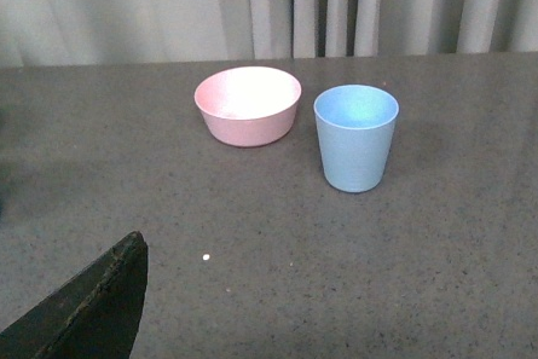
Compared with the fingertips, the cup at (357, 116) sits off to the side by forty-two millimetres right.
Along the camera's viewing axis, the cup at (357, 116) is four hundred seventy millimetres out.
